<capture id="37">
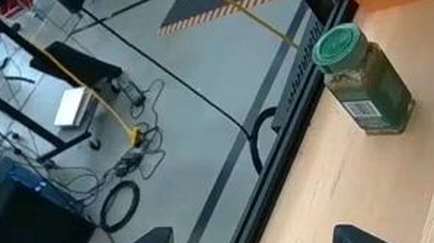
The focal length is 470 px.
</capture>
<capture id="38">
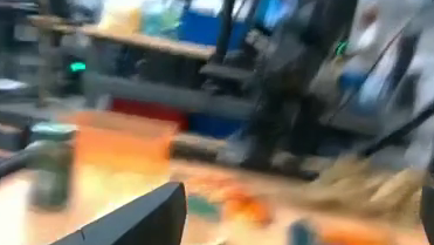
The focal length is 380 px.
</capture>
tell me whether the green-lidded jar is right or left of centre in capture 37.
Right
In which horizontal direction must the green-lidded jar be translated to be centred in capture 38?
Right
